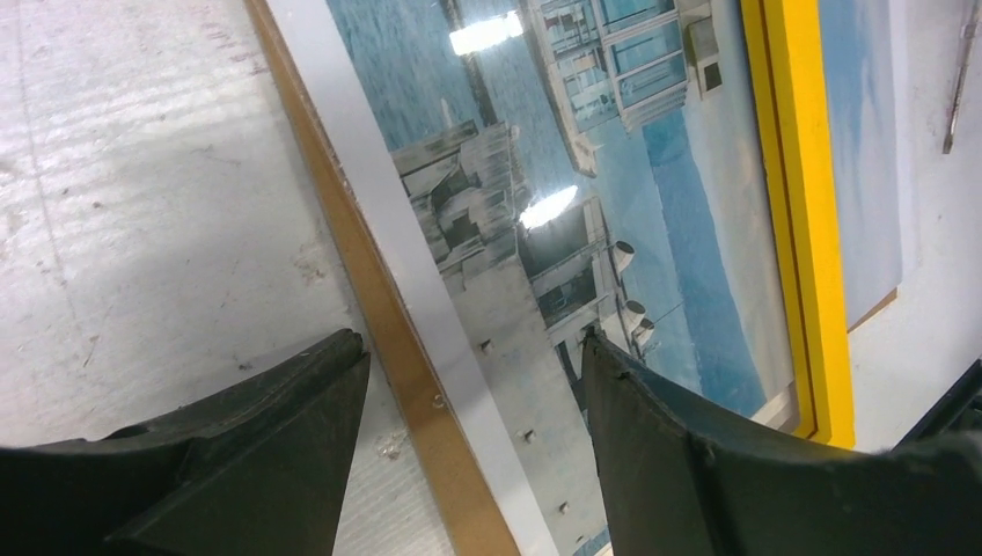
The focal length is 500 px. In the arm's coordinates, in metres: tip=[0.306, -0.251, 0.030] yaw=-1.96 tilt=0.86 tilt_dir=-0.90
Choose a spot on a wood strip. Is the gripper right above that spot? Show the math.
Wood strip: pixel (478, 532)
Going straight down, the gripper lands at: (449, 330)
Error right in the image ≈ 0.013 m
Error up in the image ≈ -0.078 m
Image right, in the arm's axes = (cos(yaw), sin(yaw)) = (cos(-1.96), sin(-1.96)) = (-0.379, -0.925)
Image up, in the arm's axes = (-sin(yaw), cos(yaw)) = (0.925, -0.379)
Move = error right × image right + error up × image up = 0.013 × (-0.379, -0.925) + (-0.078) × (0.925, -0.379) = (-0.077, 0.018) m
Goal = tip + move = (0.306, -0.251) + (-0.077, 0.018) = (0.229, -0.233) m
Distance to move = √((-0.077)² + 0.018²) = 0.079 m
Lined up (within 0.02 m)? 0.079 ≥ 0.02, so no
